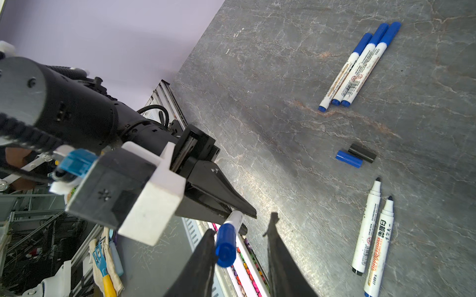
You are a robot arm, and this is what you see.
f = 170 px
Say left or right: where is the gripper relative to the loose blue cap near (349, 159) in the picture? Left.
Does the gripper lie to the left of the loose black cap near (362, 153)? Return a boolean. True
